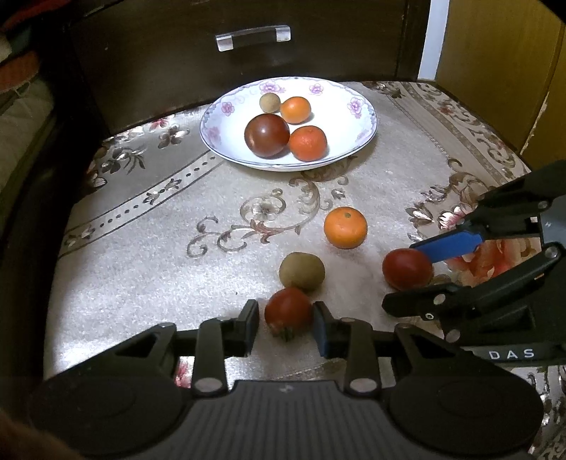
**Do you think point (281, 140) or point (167, 129) is closer to the camera?**
point (281, 140)

**In this picture, how far from the camera is point (321, 373)? Measure in m.**
0.145m

**how far apart point (112, 178) and point (281, 140)
Measure in m.**
0.202m

**Distance from point (195, 447) to point (397, 173)? Measure in m.**
0.253m

